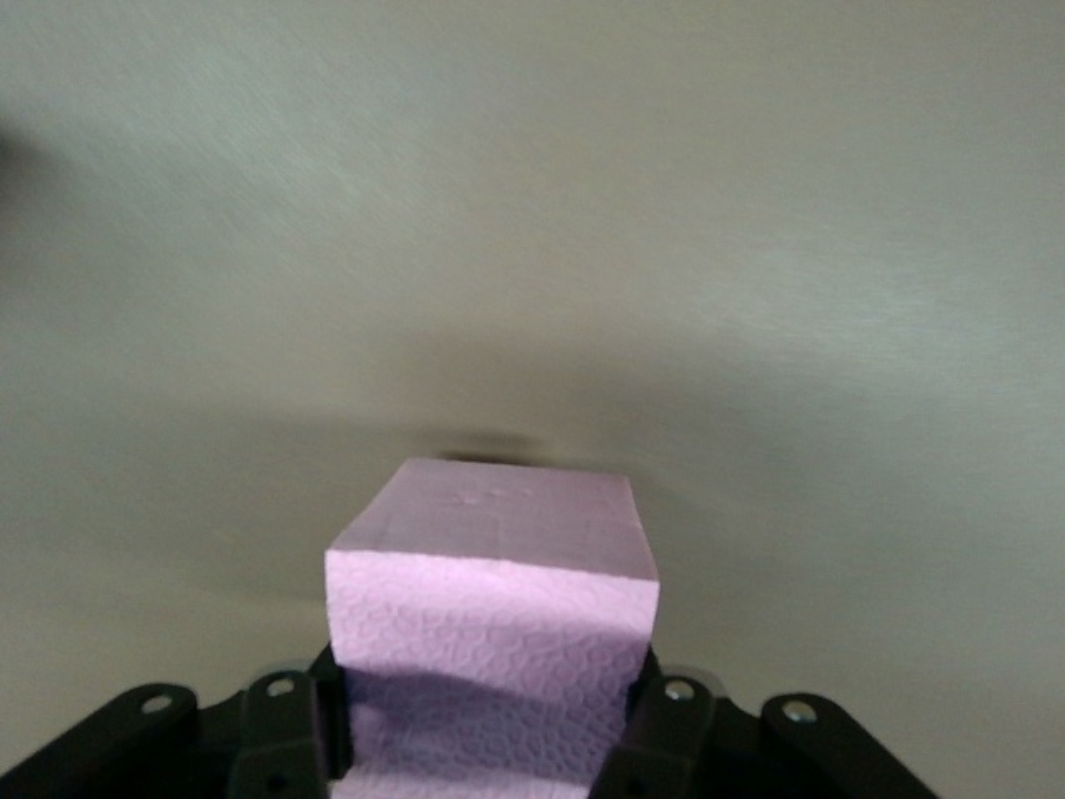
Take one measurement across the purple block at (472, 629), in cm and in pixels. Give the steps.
True span ≈ 5.9 cm
Endpoints: (330, 629), (651, 629)
Span in the image = 651 - 330 = 321 px
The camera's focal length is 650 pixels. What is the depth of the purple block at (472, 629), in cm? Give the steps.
Depth = focal length · true span / span in the image = 650 · 5.9 / 321 = 11.9 cm
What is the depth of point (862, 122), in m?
0.19
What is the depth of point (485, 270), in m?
0.19
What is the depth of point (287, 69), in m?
0.18
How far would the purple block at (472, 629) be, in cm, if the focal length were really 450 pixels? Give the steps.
Depth = focal length · true span / span in the image = 450 · 5.9 / 321 = 8.3 cm
